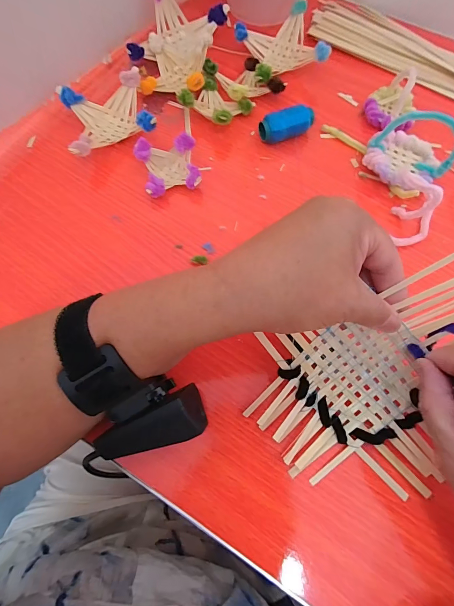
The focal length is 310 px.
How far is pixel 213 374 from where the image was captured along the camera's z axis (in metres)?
0.252

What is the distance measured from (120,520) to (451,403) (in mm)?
335

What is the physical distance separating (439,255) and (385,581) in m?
0.255

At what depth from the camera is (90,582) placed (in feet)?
0.747

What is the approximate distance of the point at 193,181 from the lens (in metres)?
0.296

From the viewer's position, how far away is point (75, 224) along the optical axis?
302 mm

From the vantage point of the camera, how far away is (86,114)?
32.8 centimetres

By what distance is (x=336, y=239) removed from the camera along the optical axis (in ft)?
0.528

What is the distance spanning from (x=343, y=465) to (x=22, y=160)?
41.1 cm

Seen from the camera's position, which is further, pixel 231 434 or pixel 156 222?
pixel 156 222

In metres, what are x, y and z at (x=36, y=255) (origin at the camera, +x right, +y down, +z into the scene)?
(-0.174, -0.043, 0.287)

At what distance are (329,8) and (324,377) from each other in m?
0.464

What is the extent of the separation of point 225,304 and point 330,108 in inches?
12.35

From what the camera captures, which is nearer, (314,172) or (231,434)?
(231,434)

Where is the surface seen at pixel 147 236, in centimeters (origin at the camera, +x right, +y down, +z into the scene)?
(-7.5, -6.3, 29.6)

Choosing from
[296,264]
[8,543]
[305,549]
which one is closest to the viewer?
[296,264]

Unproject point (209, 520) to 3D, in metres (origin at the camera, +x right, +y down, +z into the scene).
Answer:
(-0.012, 0.149, 0.216)

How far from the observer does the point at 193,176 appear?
29.5 cm

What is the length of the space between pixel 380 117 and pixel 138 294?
12.67 inches

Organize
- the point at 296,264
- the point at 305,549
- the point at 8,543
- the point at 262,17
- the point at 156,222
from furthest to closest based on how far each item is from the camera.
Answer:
the point at 262,17 > the point at 8,543 > the point at 156,222 > the point at 305,549 > the point at 296,264

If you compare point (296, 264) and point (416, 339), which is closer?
point (296, 264)

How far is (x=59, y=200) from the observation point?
312 millimetres

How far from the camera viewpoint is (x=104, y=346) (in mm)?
172
